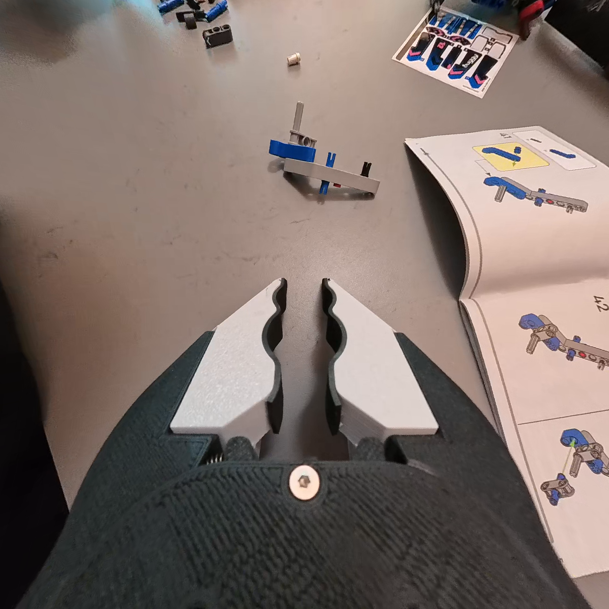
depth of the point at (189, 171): 17.7 cm.
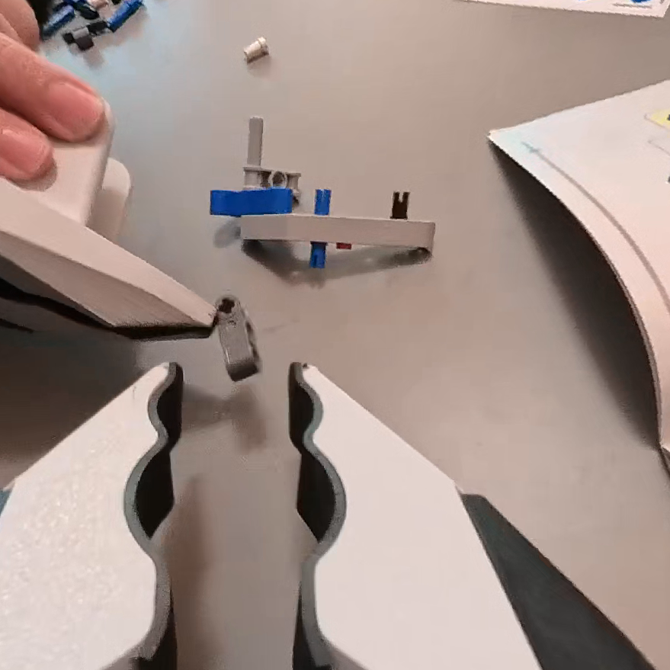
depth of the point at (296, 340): 19.7 cm.
